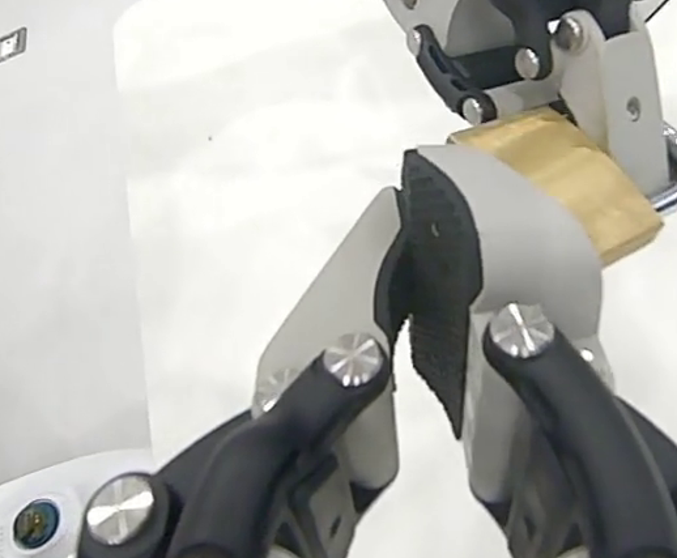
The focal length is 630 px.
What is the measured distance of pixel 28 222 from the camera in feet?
5.392

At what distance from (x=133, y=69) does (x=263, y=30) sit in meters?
0.124

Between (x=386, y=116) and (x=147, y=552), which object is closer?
(x=147, y=552)

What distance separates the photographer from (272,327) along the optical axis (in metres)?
0.362

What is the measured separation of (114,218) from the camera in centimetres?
153.5

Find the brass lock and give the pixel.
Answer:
(579, 180)

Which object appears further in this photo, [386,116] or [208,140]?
[208,140]

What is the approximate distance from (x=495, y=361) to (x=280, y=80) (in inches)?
15.83

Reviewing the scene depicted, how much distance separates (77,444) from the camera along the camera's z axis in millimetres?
1304

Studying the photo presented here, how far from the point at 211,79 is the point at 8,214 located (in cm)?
141.4

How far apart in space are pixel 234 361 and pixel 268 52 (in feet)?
0.800

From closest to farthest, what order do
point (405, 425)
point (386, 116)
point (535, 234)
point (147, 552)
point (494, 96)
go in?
point (147, 552), point (535, 234), point (494, 96), point (405, 425), point (386, 116)

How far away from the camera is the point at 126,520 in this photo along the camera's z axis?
3.14 inches

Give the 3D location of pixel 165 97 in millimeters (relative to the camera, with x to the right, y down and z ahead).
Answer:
(-134, -144, 496)

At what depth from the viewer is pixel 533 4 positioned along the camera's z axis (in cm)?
14.9

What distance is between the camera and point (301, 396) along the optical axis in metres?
0.086

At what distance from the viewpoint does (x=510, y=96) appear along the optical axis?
0.591 ft

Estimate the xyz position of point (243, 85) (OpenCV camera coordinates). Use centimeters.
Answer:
(-6.8, -14.5, 46.5)
